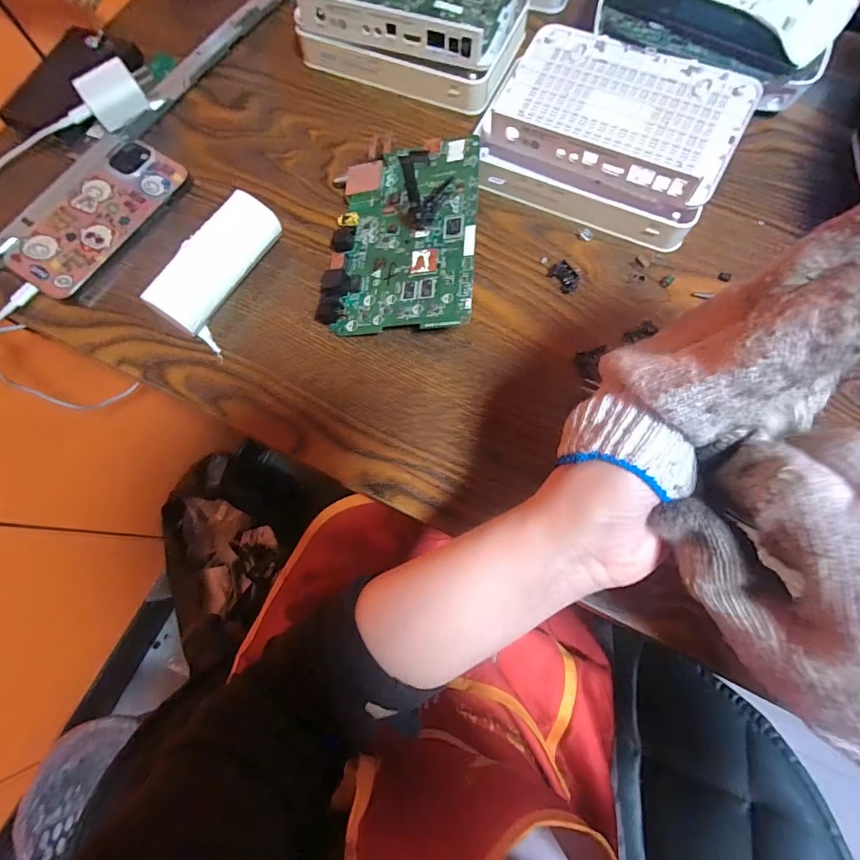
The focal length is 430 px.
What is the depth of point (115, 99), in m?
0.343
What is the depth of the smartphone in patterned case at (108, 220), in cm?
34.2
